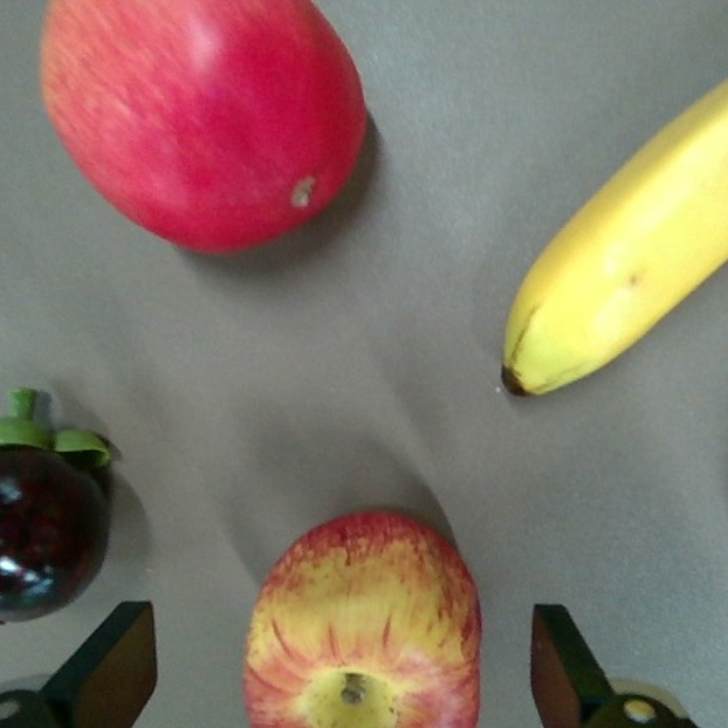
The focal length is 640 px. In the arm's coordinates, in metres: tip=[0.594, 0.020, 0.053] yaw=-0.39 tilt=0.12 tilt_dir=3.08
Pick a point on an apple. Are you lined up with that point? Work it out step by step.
Apple: pixel (364, 654)
Where the gripper would land: (344, 646)
Offset right in the picture ≈ 0.007 m
Offset up in the picture ≈ 0.002 m
Picture right, in the arm's axes = (cos(yaw), sin(yaw)) = (cos(-0.39), sin(-0.39)) = (0.925, -0.380)
Picture up, in the arm's axes = (-sin(yaw), cos(yaw)) = (0.380, 0.925)
Move = offset right * picture right + offset up * picture up = 0.007 * (0.925, -0.380) + 0.002 * (0.380, 0.925) = (0.007, -0.001) m
New position = tip + move = (0.594, 0.020) + (0.007, -0.001) = (0.601, 0.019) m
Length of the move = sqrt(0.007^2 + (-0.001)^2) = 0.007 m
Lined up (within 0.02 m)? 0.007 < 0.02, so yes
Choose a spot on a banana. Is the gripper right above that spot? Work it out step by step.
Banana: pixel (694, 232)
Where the gripper would land: (344, 646)
Offset right in the picture ≈ 0.089 m
Offset up in the picture ≈ 0.104 m
Picture right, in the arm's axes = (cos(yaw), sin(yaw)) = (cos(-0.39), sin(-0.39)) = (0.925, -0.380)
Picture up, in the arm's axes = (-sin(yaw), cos(yaw)) = (0.380, 0.925)
Move = offset right * picture right + offset up * picture up = 0.089 * (0.925, -0.380) + 0.104 * (0.380, 0.925) = (0.122, 0.062) m
New position = tip + move = (0.594, 0.020) + (0.122, 0.062) = (0.716, 0.082) m
Length of the move = sqrt(0.122^2 + 0.062^2) = 0.137 m
Lined up (within 0.02 m)? 0.137 >= 0.02, so no
